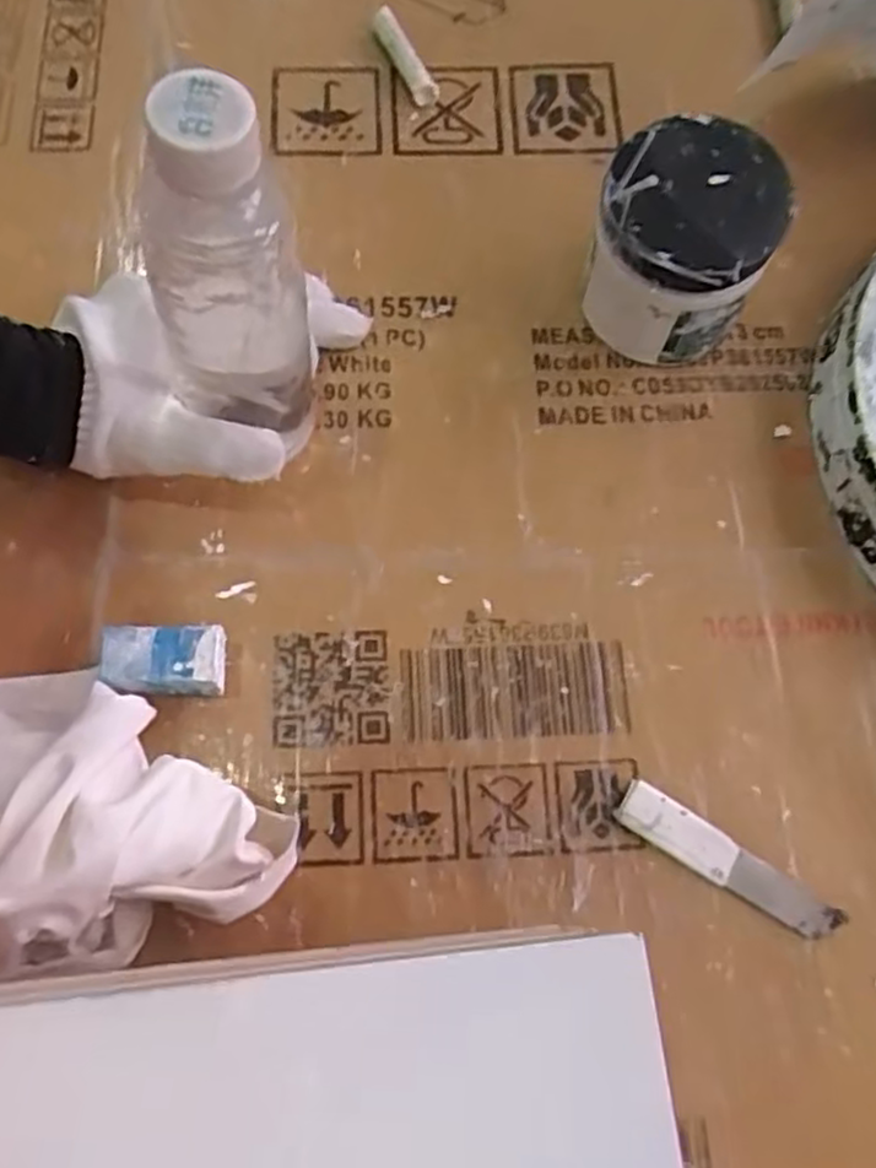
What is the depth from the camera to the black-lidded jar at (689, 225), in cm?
40.8
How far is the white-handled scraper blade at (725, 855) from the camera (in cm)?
36.1
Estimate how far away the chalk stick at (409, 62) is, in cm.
48.6
